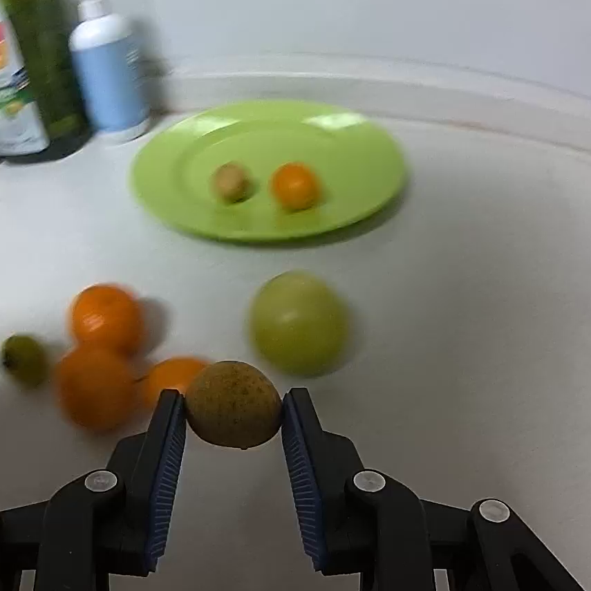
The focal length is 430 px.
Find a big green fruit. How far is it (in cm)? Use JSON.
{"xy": [297, 321], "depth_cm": 18.6}
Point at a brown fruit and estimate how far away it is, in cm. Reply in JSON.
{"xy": [232, 401], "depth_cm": 11.1}
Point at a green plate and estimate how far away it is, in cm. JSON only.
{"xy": [355, 158], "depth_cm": 33.3}
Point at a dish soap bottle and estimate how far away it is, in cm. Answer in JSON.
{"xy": [10, 21], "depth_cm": 30.1}
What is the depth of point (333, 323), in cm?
18.7
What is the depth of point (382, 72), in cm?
38.6
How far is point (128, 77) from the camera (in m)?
0.377
